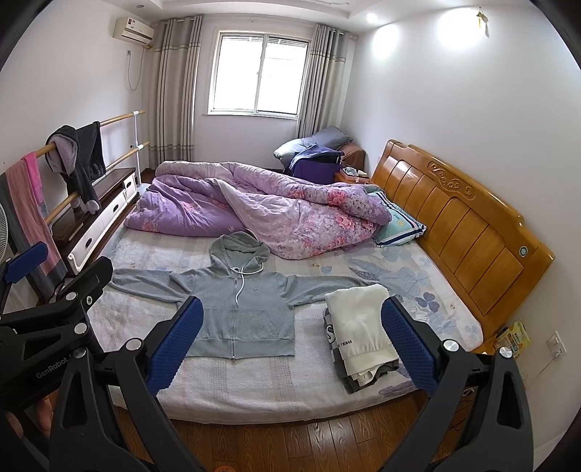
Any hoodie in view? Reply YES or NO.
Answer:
YES
